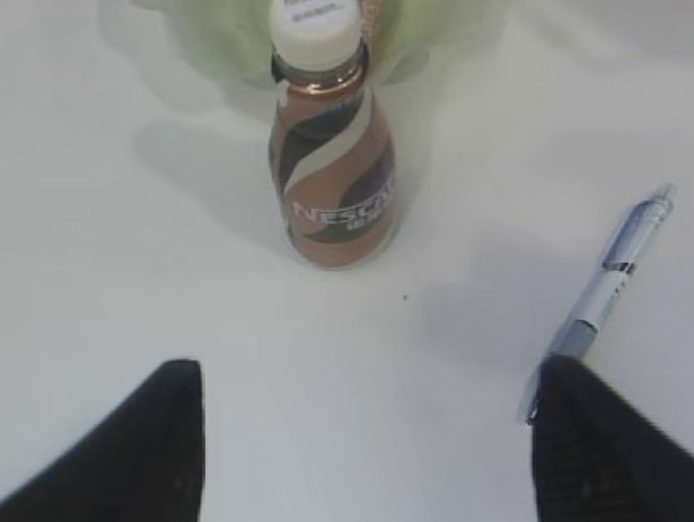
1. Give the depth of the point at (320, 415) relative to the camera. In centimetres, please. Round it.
The camera sees the point at (320, 415) at a depth of 38 cm.
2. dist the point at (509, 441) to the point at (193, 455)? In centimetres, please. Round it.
The vector from the point at (509, 441) to the point at (193, 455) has a length of 28 cm.
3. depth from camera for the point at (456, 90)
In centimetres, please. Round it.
Seen from the camera, the point at (456, 90) lies at a depth of 45 cm.
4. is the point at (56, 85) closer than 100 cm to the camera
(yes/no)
Yes.
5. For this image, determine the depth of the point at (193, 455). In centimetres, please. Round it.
The point at (193, 455) lies at roughly 11 cm from the camera.
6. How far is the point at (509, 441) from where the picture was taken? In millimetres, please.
The camera is separated from the point at (509, 441) by 366 mm.
